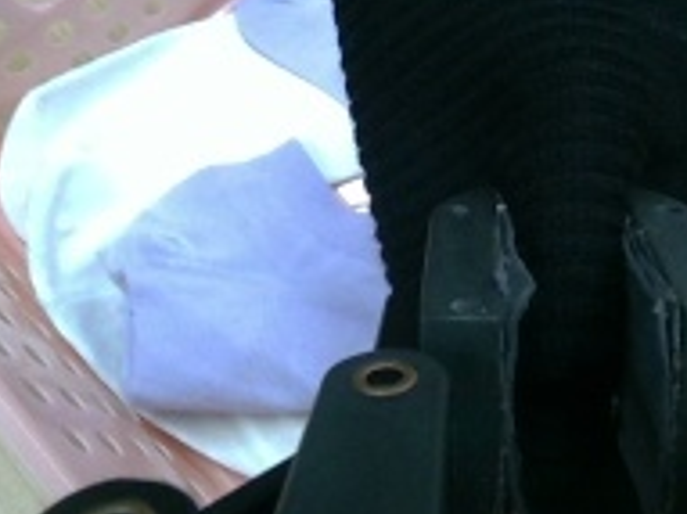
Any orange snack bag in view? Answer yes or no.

No.

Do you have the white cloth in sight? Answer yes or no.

Yes.

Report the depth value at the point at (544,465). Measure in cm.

8.9

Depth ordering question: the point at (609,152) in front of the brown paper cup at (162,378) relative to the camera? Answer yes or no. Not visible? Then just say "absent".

absent

